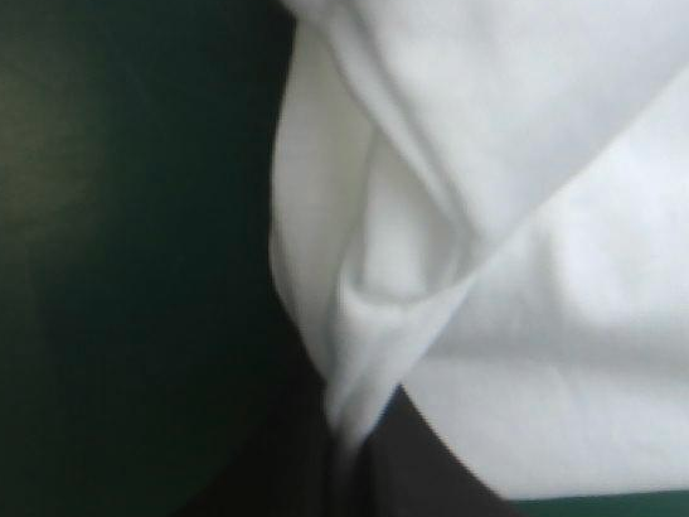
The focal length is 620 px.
Prompt: Taking 20 cm as the threshold, is the spot at pixel x=387, y=97 beyond it from the camera? Write 1 for yes and 0 for no.
Response: 0

Prompt: Taking 24 cm as the threshold, is the spot at pixel x=495, y=460 beyond it from the camera? Write 1 for yes and 0 for no.
Response: 0

Prompt: Taking 20 cm as the threshold, is the spot at pixel x=568, y=293 beyond it from the camera? Write 1 for yes and 0 for no.
Response: 0

Prompt: Taking 20 cm as the threshold, is the spot at pixel x=53, y=249 beyond it from the camera? Write 1 for yes and 0 for no.
Response: 0

